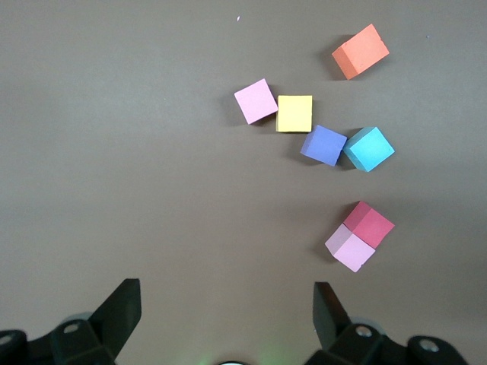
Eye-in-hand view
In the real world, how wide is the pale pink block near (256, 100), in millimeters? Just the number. 58
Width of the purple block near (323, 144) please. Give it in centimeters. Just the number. 6.7
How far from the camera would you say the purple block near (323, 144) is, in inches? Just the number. 21.2
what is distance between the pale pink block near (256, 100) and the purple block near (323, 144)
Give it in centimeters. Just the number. 14.6
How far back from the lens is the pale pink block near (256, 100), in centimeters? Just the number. 52.1
